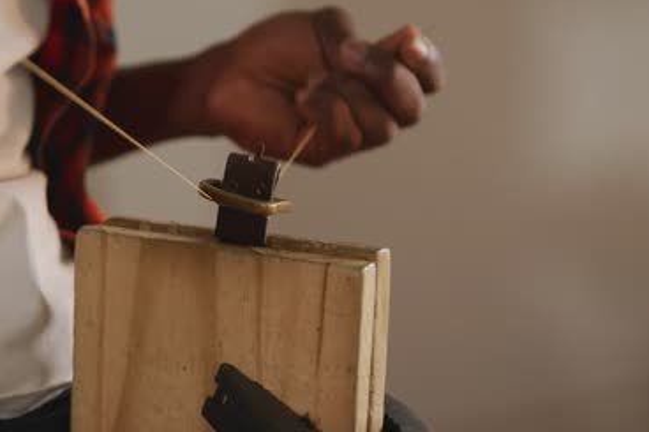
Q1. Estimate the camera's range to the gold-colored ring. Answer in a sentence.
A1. In this image, the depth of the gold-colored ring is roughly 679 mm.

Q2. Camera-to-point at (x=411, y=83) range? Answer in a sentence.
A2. Relative to the camera, the point at (x=411, y=83) sits at a depth of 784 mm.

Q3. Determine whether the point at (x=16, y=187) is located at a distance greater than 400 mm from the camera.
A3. yes

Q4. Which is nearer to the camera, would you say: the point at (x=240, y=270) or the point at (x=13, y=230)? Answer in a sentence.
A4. In the comparison between the point at (x=240, y=270) and the point at (x=13, y=230), the closer to the camera is the point at (x=240, y=270).

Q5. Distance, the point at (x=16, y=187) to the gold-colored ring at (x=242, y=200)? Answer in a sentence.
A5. The 3D distance between the point at (x=16, y=187) and the gold-colored ring at (x=242, y=200) comes to 179 mm.

